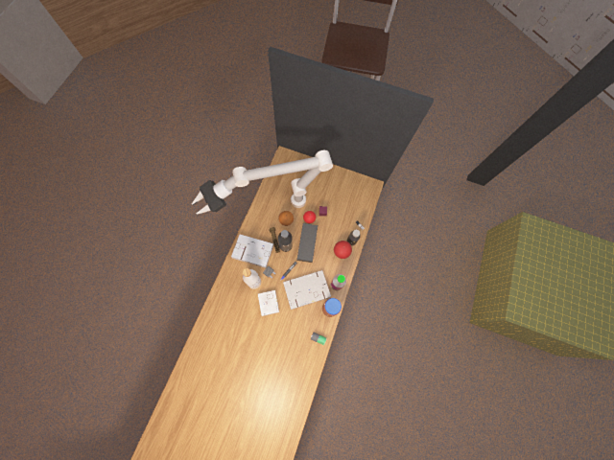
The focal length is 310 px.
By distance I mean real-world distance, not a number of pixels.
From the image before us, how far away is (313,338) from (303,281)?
244mm

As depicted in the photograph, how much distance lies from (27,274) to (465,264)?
2976mm

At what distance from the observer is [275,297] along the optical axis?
1349 millimetres

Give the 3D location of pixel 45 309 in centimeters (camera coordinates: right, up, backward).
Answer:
(-168.1, -50.9, -201.3)

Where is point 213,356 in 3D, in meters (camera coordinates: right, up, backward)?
(-0.386, -0.521, -1.292)

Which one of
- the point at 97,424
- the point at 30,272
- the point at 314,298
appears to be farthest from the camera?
the point at 30,272

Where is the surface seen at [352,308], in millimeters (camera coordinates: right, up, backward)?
(303, -519, -2079)

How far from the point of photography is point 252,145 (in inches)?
96.65

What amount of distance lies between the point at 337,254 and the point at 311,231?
0.163m

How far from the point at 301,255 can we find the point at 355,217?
32.9cm

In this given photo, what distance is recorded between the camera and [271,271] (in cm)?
139.5

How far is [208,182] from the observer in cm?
129.0

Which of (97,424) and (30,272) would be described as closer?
(97,424)

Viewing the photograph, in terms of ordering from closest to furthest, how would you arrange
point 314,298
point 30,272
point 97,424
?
point 314,298
point 97,424
point 30,272

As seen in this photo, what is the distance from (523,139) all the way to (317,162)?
145.7 cm

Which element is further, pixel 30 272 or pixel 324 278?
pixel 30 272

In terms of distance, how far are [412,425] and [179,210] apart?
6.767ft

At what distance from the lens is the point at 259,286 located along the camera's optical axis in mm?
1382

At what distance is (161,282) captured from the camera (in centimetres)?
209.2

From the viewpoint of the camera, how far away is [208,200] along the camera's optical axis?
4.233ft

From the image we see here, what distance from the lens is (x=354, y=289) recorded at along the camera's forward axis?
6.950 ft

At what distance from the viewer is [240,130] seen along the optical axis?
2.493 meters

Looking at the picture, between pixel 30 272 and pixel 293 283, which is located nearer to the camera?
pixel 293 283
